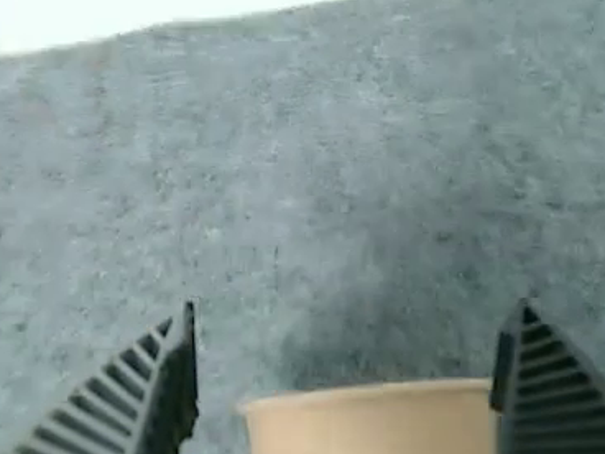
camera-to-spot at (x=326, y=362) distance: 239 millimeters
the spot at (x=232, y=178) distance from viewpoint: 264 millimeters
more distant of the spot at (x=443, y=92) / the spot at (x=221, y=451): The spot at (x=443, y=92)
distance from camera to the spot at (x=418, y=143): 261 millimeters
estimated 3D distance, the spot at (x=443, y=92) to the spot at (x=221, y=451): 141 millimeters
